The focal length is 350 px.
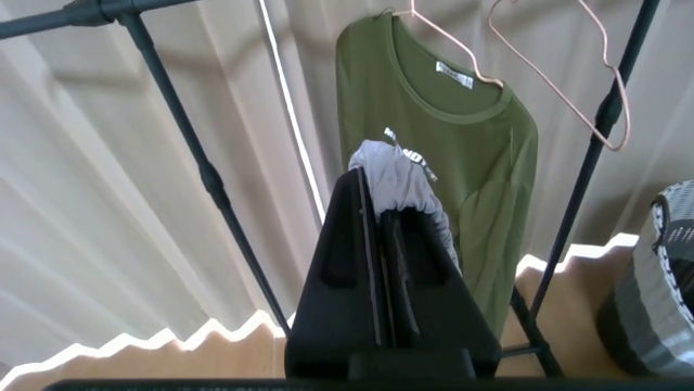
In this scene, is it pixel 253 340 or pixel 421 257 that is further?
pixel 253 340

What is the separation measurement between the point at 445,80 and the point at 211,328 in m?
1.249

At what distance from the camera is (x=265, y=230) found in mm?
1020

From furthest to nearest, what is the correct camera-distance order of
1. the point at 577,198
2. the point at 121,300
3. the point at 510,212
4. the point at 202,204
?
1. the point at 121,300
2. the point at 202,204
3. the point at 577,198
4. the point at 510,212

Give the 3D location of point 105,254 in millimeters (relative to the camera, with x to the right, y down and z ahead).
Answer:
(-663, 177, 1011)

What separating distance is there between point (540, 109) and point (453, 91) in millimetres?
476

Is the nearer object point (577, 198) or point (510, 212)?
point (510, 212)

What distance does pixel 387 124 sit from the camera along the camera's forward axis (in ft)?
2.151

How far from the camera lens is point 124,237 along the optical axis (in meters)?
0.979

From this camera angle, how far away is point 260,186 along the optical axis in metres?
0.933

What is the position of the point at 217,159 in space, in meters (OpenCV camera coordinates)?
(-0.278, -0.077, 0.815)

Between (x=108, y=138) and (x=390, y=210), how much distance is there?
79.5 cm

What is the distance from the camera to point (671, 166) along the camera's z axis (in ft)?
3.365

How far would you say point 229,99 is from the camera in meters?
0.765

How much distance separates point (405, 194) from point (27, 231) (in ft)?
3.766

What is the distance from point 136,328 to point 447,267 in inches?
58.89

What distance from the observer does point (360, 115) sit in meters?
0.708

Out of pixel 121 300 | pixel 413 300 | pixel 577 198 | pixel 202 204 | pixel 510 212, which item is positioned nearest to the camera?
pixel 413 300

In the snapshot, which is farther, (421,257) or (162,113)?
(162,113)

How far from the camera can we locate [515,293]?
1.189 meters

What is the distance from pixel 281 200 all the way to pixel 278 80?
36.1cm

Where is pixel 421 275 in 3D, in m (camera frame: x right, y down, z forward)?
(0.021, 0.021, 0.089)

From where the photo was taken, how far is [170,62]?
653 millimetres
